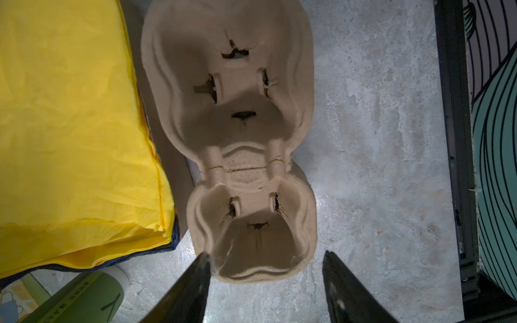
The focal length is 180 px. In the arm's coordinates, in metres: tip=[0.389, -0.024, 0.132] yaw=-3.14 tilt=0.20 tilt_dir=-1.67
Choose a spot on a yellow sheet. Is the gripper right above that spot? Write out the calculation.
Yellow sheet: pixel (87, 206)
Spot straight below the gripper: (262, 189)
Gap right in the image ≈ -0.171 m
Gap up in the image ≈ -0.015 m
Image right, in the arm's axes = (cos(yaw), sin(yaw)) = (cos(-3.14), sin(-3.14)) = (-1.000, -0.002)
Image up, in the arm's axes = (-sin(yaw), cos(yaw)) = (0.002, -1.000)
Move = gap right × image right + gap up × image up = -0.171 × (-1.000, -0.002) + (-0.015) × (0.002, -1.000) = (0.171, 0.015) m
Goal = tip + move = (0.389, -0.024) + (0.171, 0.015) = (0.560, -0.009) m
Length of the move = √(0.171² + 0.015²) = 0.172 m
Lined up (within 0.02 m)? 0.172 ≥ 0.02, so no
